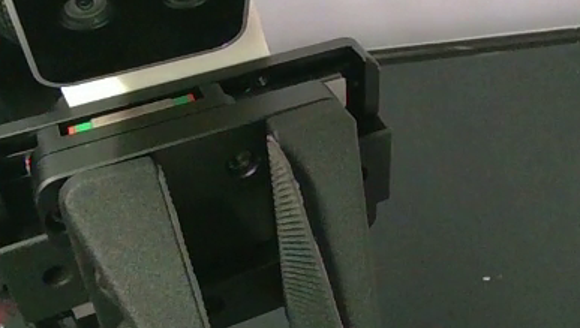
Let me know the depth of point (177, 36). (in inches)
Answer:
4.8 inches
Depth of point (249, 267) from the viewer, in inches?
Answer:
6.6 inches
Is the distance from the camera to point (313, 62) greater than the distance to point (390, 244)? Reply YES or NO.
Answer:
NO
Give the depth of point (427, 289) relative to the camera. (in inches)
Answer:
22.5 inches
